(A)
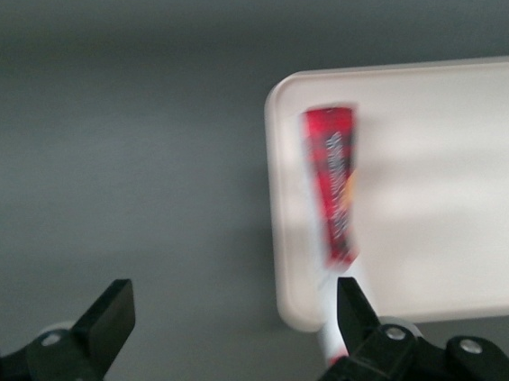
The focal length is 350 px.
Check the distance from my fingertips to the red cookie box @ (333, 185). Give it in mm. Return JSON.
{"value_mm": 137}
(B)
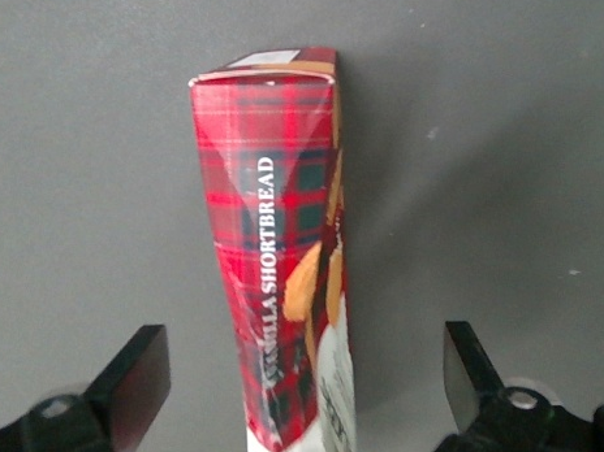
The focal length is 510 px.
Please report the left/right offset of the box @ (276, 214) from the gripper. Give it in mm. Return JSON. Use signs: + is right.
{"right_mm": -6}
